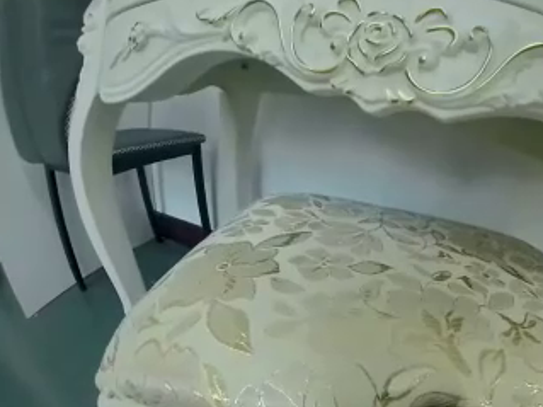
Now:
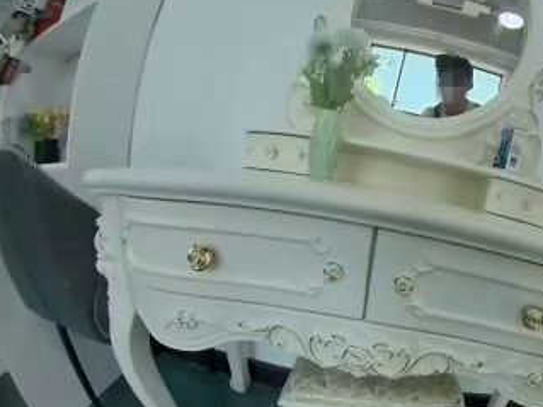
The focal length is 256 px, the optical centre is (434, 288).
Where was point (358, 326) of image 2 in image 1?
out of view
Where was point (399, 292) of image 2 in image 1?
out of view
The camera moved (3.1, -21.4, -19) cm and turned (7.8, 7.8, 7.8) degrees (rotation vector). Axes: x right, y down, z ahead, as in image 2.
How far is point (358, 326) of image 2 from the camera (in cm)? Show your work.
Same point in image 1: out of view, so can't triangulate
Estimated depth ≈ 31.1 cm
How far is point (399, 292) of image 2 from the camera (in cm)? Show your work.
Same point in image 1: out of view, so can't triangulate
Estimated depth ≈ 29.7 cm
